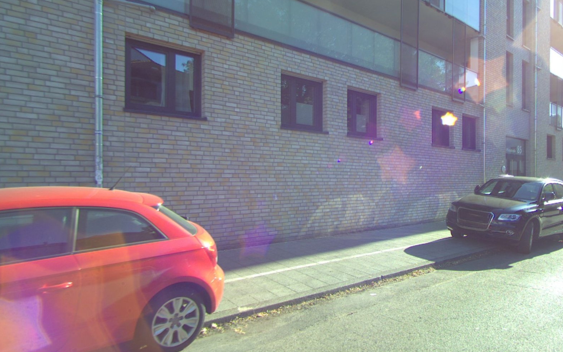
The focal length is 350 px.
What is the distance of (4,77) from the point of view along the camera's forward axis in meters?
5.11

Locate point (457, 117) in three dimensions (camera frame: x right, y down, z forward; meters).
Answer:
(6.23, -1.99, 12.23)

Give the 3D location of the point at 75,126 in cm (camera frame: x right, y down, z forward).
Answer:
(-314, -73, 560)

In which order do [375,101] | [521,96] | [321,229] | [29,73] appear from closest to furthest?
[29,73] → [321,229] → [375,101] → [521,96]

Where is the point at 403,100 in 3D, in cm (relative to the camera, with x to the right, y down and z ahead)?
(368, -218, 1047)

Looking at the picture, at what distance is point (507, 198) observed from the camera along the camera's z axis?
7.81m

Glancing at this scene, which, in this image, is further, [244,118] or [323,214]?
[323,214]

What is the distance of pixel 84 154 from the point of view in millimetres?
5661

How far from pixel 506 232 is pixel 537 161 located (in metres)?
12.1

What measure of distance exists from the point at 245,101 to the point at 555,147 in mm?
19399

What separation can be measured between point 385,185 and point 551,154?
14.7 m

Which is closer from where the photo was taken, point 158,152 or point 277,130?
point 158,152

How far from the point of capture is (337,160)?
29.0 ft

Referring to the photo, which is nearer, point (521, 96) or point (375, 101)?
point (375, 101)

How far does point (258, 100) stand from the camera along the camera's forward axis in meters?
7.48

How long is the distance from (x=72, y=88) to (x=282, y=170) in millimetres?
4098

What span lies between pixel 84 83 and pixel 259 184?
353 cm

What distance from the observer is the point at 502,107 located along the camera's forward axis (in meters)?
14.4

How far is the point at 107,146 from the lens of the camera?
5.86 meters

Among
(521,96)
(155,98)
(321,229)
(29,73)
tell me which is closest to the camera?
(29,73)

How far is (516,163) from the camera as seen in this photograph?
17289 mm

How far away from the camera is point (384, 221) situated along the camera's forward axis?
32.5 ft

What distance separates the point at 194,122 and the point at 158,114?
660mm
